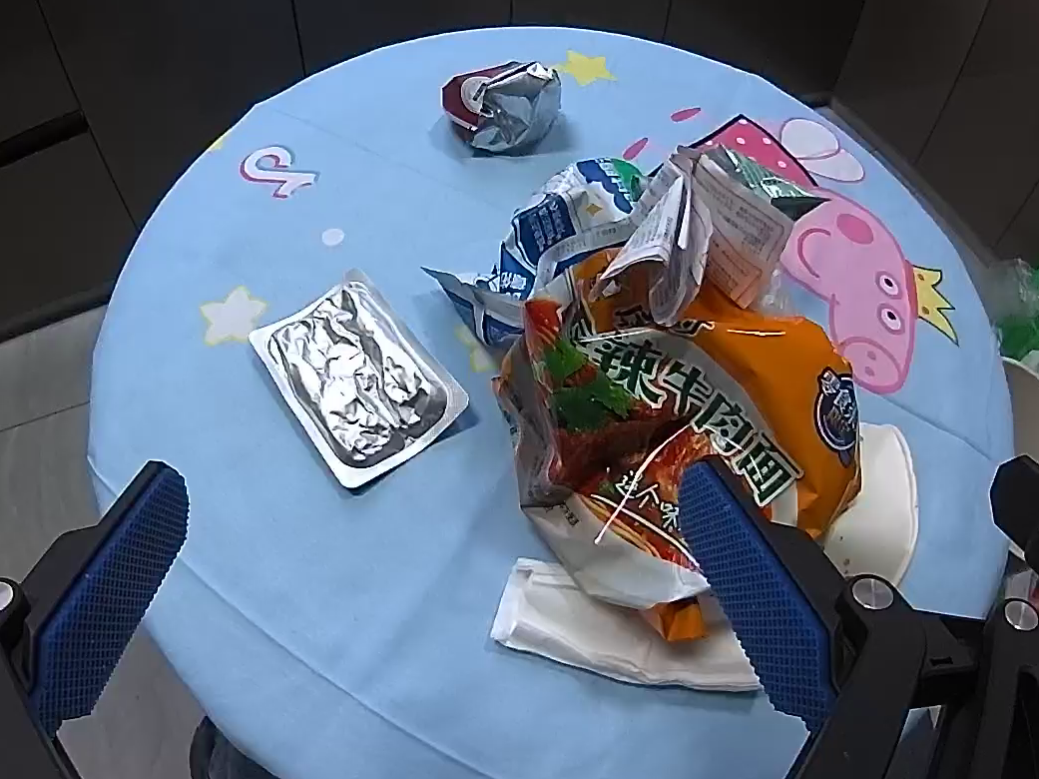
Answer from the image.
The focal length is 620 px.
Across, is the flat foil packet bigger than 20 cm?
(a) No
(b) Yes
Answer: a
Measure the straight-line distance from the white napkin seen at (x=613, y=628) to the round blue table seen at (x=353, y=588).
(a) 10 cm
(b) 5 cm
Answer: a
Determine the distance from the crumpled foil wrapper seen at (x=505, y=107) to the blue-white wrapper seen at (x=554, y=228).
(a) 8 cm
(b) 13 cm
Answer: b
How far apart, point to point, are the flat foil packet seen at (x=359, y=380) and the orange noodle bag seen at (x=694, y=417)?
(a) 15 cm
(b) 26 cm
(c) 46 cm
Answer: a
